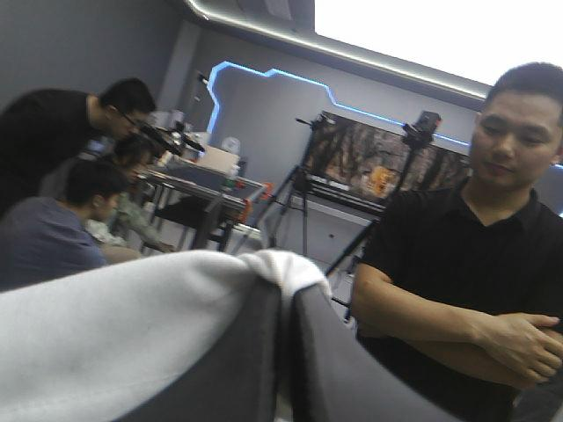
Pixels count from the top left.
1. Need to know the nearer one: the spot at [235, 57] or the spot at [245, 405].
the spot at [245, 405]
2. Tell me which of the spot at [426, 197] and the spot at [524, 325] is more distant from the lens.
the spot at [426, 197]
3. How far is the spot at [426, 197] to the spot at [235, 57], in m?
about 2.76m
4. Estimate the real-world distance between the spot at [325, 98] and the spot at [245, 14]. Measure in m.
about 0.82m
